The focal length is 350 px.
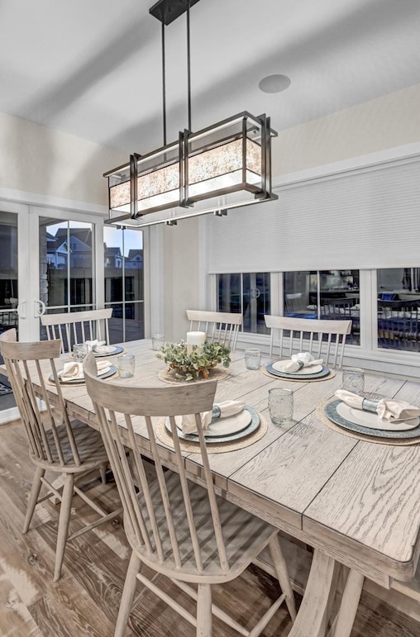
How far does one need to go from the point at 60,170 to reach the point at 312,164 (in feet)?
7.59

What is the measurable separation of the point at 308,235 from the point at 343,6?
1675mm

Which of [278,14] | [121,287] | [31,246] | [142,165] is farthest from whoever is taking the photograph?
[121,287]

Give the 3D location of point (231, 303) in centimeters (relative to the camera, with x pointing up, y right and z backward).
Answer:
(18, 25, -384)

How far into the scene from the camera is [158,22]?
180cm

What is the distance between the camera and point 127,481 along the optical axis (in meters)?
1.07

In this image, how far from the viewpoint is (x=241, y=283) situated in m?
3.71

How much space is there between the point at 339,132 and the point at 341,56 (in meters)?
0.74

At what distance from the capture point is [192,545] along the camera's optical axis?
3.66ft

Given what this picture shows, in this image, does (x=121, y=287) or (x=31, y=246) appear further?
(x=121, y=287)

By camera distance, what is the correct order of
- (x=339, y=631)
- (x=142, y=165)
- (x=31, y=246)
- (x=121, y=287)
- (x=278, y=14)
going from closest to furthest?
(x=339, y=631) < (x=278, y=14) < (x=142, y=165) < (x=31, y=246) < (x=121, y=287)

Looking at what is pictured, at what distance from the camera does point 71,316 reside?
260 cm

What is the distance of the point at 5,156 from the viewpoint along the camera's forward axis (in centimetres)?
291

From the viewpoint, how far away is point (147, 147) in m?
3.62

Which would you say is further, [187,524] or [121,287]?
[121,287]

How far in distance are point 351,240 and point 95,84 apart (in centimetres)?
229

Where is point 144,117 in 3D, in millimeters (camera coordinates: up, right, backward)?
(1748, -568, -2919)

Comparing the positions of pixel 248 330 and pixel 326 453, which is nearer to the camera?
pixel 326 453

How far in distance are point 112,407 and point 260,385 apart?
948mm

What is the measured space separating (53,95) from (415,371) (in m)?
3.45

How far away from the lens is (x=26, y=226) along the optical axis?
125 inches

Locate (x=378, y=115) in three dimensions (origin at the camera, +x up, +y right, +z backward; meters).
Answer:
(1.58, 1.30, -2.54)

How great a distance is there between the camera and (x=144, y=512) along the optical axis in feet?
4.34
